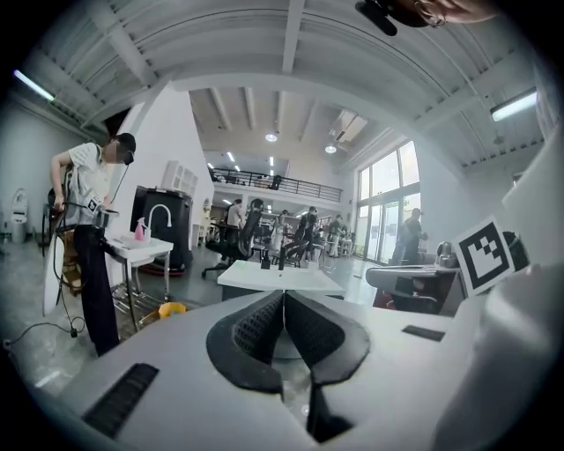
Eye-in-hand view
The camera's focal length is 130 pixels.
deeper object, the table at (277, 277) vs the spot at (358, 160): spot at (358, 160)
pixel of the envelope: Not visible
